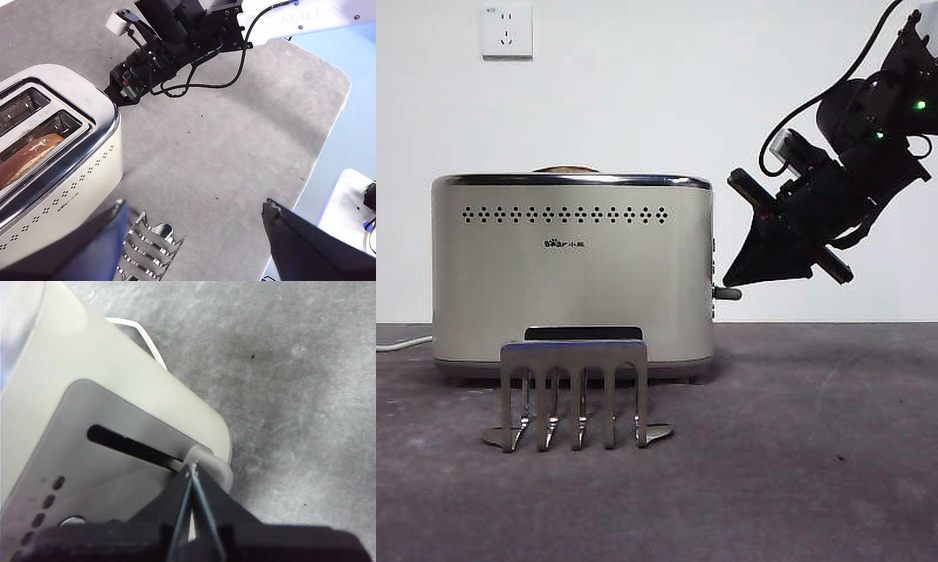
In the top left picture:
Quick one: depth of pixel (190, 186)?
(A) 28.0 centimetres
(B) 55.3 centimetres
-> (B)
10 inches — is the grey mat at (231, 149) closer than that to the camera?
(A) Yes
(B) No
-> (B)
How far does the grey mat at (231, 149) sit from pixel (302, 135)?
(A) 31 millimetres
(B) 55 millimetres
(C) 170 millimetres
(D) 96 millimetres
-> (C)
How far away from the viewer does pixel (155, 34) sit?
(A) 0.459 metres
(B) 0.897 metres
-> (A)
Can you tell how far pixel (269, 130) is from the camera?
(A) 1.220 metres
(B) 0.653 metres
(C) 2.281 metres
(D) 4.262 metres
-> (B)
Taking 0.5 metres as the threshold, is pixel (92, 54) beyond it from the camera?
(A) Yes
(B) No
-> (A)
